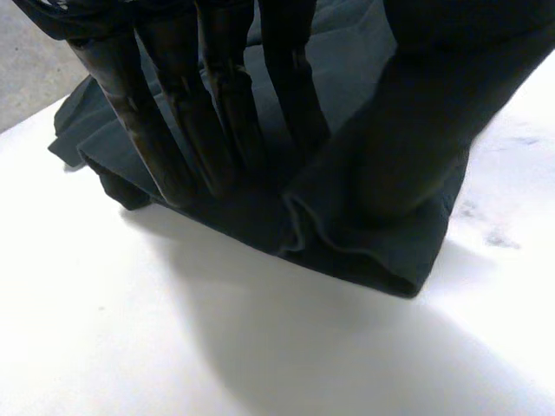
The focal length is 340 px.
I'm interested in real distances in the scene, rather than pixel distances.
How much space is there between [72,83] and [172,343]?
0.563 meters

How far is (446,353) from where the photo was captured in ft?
0.555

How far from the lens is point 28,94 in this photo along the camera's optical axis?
552 millimetres

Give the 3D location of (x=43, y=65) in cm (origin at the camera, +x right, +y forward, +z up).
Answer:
(-38.4, 55.2, 23.9)

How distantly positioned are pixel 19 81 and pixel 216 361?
591mm

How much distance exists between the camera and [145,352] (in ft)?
0.689

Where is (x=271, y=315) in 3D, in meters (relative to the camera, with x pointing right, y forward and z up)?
(-0.004, 0.206, -0.064)

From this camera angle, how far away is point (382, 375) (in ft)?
0.557

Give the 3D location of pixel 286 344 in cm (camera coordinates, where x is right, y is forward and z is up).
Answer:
(0.5, 19.2, -7.6)

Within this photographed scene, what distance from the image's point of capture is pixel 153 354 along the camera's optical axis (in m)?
0.208

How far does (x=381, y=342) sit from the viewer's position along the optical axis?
0.591ft

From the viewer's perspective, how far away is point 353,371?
17.4cm

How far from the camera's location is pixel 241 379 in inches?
7.30

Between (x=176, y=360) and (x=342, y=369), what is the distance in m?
0.097

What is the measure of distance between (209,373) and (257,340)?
0.032m

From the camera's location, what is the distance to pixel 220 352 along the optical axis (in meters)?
0.199
